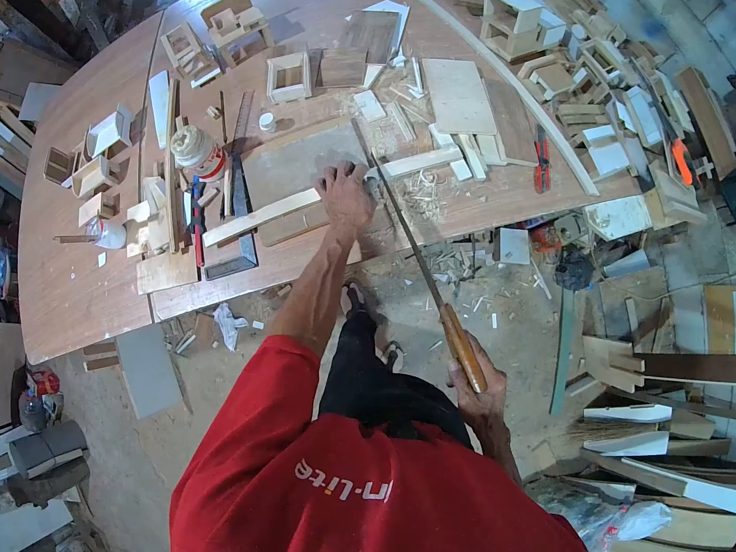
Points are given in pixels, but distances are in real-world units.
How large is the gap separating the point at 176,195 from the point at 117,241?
0.21 m

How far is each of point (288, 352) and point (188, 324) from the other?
49.89 inches

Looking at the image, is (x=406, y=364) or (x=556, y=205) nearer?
(x=556, y=205)

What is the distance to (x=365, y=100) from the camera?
59.3 centimetres

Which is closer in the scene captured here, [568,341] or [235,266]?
[235,266]

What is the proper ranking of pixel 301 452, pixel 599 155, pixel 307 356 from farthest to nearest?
pixel 599 155
pixel 307 356
pixel 301 452

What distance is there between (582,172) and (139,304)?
3.425 feet

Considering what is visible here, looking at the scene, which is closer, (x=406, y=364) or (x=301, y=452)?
(x=301, y=452)

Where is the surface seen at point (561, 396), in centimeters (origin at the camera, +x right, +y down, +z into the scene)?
(97.7, 59.2, 127.1)

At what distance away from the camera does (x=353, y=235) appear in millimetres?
479

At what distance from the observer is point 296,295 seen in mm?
387

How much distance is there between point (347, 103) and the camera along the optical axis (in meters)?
0.60

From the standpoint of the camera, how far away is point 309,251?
0.57m

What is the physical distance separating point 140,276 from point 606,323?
77.04 inches

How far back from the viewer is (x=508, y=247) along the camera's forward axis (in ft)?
4.12

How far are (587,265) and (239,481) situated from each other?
1.62m

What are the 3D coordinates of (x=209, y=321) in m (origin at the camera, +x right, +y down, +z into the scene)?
(-0.743, 0.208, 1.332)

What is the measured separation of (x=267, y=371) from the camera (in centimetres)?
30.2

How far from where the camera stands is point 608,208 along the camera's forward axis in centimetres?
56.5

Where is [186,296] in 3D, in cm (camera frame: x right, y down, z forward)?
(-37.5, 4.0, 57.0)

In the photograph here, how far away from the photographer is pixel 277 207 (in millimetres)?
552

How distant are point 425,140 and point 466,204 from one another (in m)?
0.15

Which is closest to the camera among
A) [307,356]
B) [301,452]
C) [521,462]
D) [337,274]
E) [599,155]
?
[301,452]
